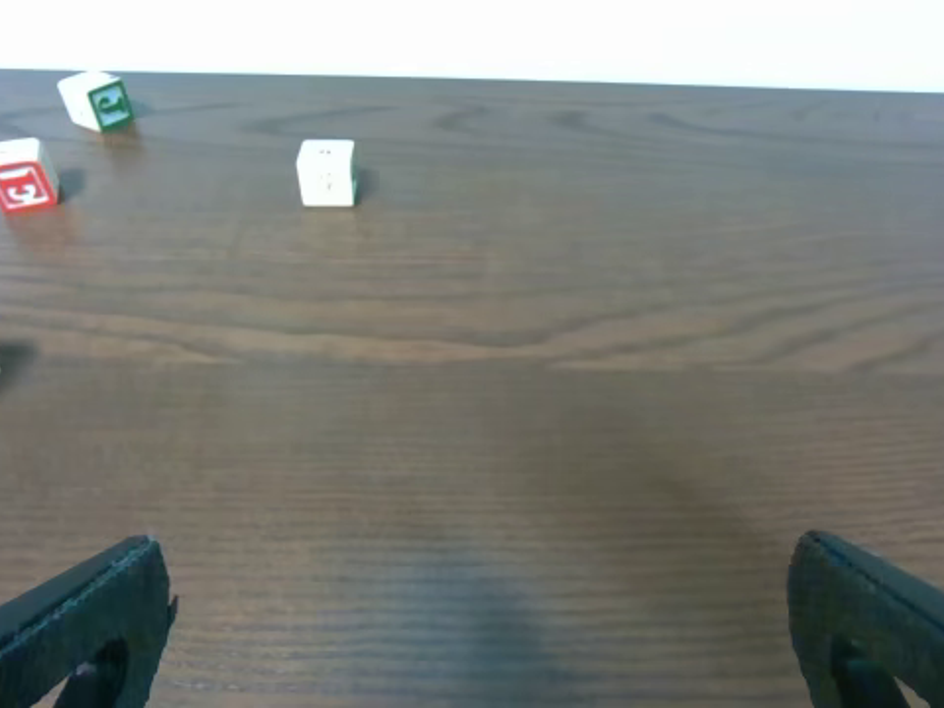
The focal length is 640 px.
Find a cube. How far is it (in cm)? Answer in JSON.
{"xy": [95, 99], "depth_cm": 44.4}
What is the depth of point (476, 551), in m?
0.226
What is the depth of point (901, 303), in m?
0.335
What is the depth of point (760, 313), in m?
0.326
